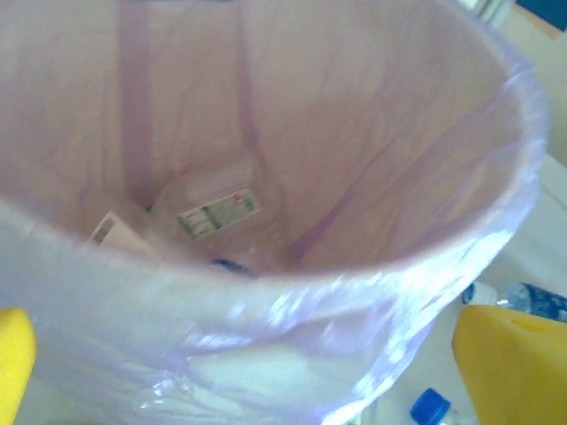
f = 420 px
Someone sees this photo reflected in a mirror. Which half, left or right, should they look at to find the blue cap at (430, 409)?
left
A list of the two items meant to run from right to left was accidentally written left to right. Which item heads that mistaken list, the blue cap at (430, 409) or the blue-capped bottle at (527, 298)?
the blue cap
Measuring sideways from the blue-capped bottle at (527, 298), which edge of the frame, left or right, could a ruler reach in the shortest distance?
right
